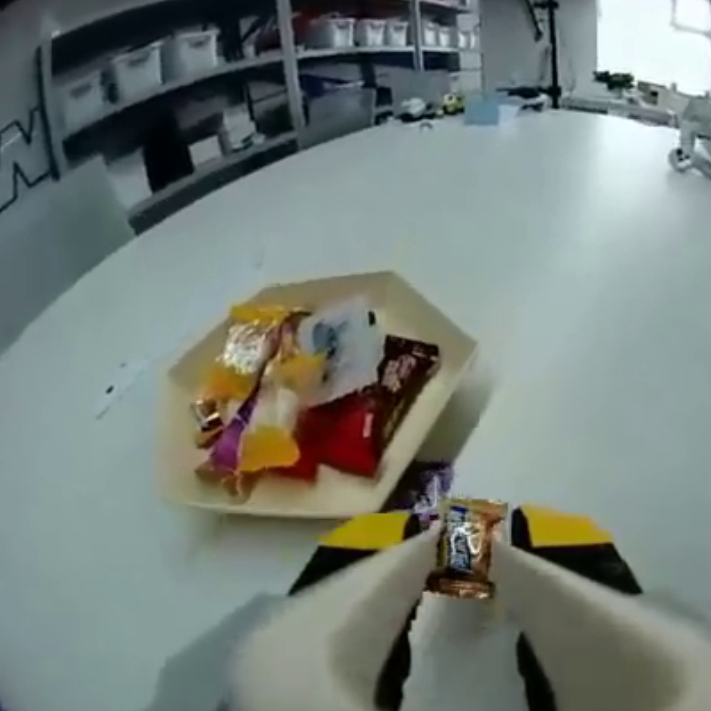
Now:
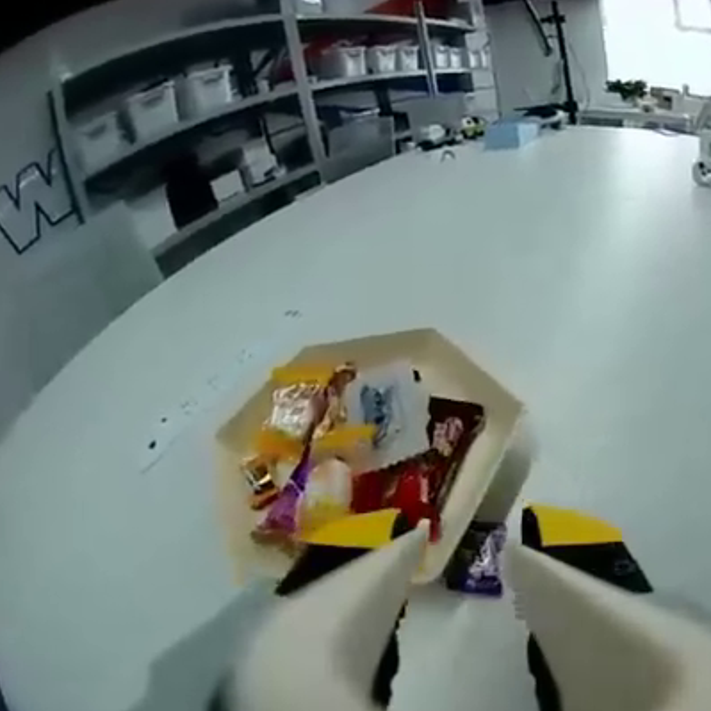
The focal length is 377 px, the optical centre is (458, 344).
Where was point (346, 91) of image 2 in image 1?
[331, 62]
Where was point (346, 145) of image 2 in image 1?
[326, 115]
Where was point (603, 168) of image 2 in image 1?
[580, 149]
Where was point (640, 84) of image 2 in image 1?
[628, 77]
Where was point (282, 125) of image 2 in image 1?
[264, 93]
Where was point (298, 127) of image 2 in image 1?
[280, 95]
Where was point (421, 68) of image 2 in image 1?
[409, 44]
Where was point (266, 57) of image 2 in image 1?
[254, 24]
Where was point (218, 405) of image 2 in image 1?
[176, 349]
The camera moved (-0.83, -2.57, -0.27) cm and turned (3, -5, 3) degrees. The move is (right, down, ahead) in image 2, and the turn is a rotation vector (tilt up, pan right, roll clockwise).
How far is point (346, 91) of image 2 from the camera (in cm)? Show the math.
In image 1: (331, 62)
Lens distortion: too large to triangulate
Depth ≈ 259.1 cm
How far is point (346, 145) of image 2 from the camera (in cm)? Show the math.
In image 1: (326, 115)
Lens distortion: too large to triangulate
Depth ≈ 202.4 cm
